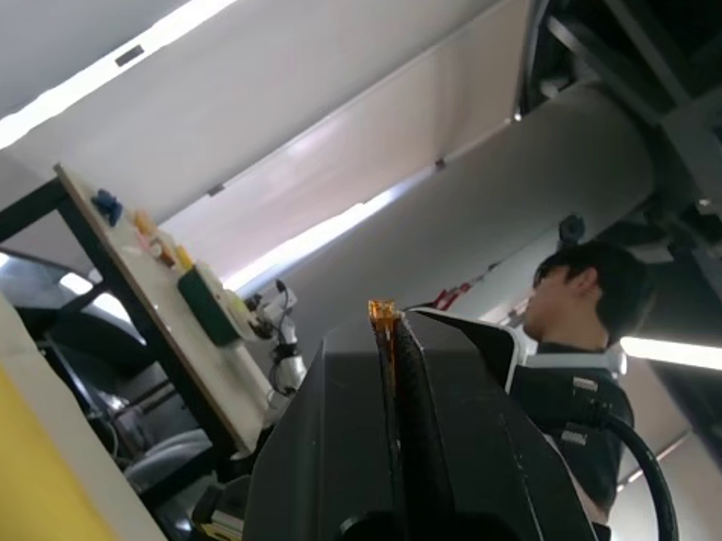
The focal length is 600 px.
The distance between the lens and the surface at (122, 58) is 52.6 inches.
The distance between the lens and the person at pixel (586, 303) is 46.0 inches.
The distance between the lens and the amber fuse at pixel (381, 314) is 3.8 inches.
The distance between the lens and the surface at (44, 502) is 17.5 inches.
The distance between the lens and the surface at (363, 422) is 2.7 inches.
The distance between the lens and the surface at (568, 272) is 47.5 inches.
